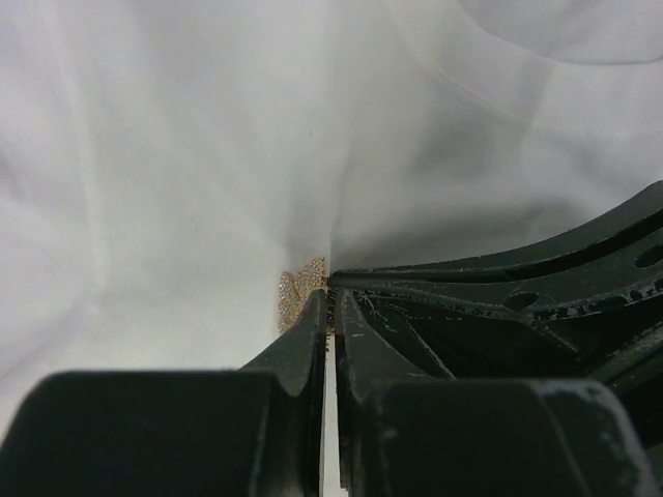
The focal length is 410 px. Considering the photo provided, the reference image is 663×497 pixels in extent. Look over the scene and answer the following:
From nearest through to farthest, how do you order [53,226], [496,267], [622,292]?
1. [622,292]
2. [496,267]
3. [53,226]

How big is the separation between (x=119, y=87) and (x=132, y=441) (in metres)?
0.162

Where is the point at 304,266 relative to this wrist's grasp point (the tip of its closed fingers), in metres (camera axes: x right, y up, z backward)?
(-0.012, 0.012, -0.023)

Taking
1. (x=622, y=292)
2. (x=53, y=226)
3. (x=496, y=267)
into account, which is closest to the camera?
(x=622, y=292)

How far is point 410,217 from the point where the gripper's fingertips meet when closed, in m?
0.053

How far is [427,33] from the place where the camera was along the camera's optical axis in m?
0.163

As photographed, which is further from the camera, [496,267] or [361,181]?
[361,181]

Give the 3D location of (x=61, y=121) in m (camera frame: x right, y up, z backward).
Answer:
(-0.106, 0.050, -0.155)

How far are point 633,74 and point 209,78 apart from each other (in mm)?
179

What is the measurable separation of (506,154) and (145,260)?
6.23 inches

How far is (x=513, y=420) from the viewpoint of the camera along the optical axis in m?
0.031

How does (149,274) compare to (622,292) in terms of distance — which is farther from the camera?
(149,274)

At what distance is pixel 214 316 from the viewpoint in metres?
0.172

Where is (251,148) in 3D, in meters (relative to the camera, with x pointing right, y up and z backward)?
(-0.035, 0.041, -0.163)

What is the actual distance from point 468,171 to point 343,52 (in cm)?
7.1

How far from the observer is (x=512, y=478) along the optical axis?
2.9cm

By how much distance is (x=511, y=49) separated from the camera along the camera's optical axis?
167 millimetres

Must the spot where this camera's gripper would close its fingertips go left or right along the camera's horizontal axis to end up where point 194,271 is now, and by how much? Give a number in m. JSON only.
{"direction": "left", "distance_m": 0.058}

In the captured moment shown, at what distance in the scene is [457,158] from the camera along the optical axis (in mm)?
172

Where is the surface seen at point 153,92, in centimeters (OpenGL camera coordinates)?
(-7.1, 6.1, -15.6)

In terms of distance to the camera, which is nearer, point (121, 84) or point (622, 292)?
point (622, 292)

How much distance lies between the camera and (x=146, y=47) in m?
0.153

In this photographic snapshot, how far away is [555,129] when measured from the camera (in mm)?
174

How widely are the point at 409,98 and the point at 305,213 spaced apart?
64 mm

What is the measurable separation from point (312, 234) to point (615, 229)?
4.18 inches

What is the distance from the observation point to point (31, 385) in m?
0.161

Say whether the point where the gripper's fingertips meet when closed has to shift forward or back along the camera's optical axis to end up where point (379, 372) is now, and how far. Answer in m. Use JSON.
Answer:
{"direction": "back", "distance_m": 0.070}
